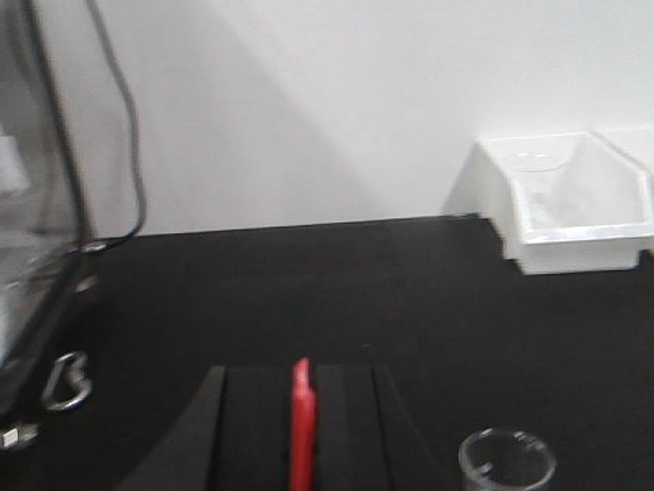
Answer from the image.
The distance from the camera to the spot at (573,223) is 93.2 cm.
Of the spot at (182,450) and the spot at (505,383), the shallower in depth is the spot at (182,450).
Measured in 3D, the distance from the spot at (182,450) to the spot at (261,301) is 71.7 cm.
The camera is separated from the spot at (259,191) by 98.6 cm.
A straight line from the spot at (144,91) to the spot at (262,38) would be 18.0 cm long.
